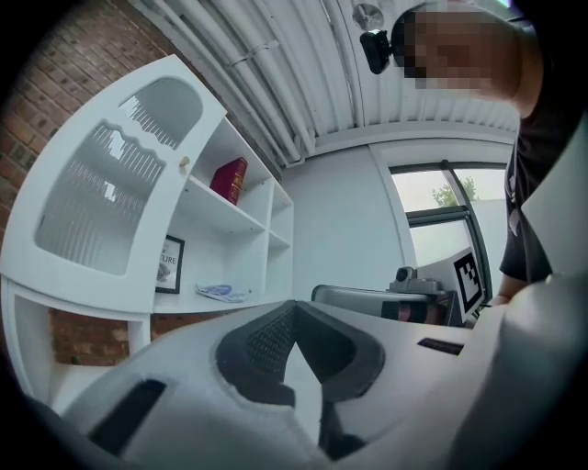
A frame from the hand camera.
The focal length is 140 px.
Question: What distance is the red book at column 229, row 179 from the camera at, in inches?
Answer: around 20.8 inches

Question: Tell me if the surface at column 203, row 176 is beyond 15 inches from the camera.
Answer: yes

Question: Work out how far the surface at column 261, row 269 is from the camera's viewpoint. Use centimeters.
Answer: around 56.7 centimeters

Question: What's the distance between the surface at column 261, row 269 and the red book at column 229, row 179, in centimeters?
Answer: around 40.2 centimeters

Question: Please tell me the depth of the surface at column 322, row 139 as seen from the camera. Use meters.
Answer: around 1.388 meters

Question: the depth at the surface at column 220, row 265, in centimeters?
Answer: around 61.1 centimeters

